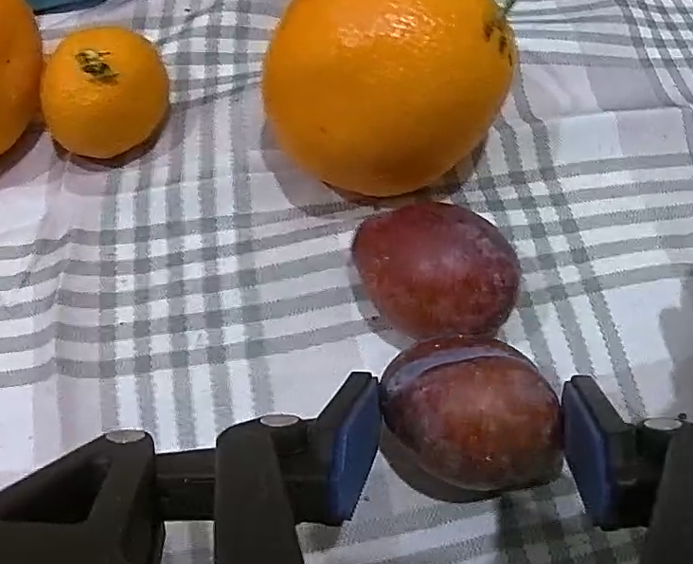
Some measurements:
Q: Which is closer to the camera if you compare pixel 430,41 and pixel 668,543?
A: Pixel 668,543
Q: Could you estimate how far pixel 483,236 is from the camera?
A: 0.176 m
Q: In this picture, how far from the camera is pixel 234,358?
A: 0.193 m
